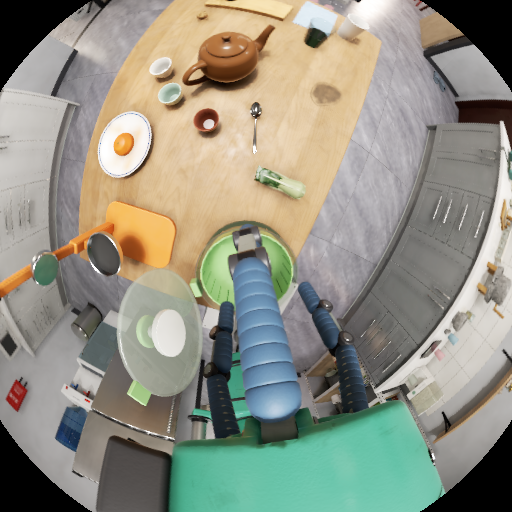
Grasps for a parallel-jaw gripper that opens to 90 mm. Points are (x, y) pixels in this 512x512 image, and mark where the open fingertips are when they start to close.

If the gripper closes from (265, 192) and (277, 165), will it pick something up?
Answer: Yes

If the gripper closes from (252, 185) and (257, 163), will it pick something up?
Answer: No

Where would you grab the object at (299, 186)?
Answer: [[275, 193], [283, 171]]

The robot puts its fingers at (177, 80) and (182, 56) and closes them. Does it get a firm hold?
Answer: No

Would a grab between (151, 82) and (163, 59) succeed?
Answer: Yes

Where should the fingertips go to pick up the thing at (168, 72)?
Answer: [[151, 79], [176, 62]]

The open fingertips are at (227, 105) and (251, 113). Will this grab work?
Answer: No

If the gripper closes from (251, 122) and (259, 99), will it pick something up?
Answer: Yes

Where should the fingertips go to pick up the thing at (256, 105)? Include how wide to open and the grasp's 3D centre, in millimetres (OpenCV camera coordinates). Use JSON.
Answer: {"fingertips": [[245, 107], [266, 114]], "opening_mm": 54, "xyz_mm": [0, -355, 352]}

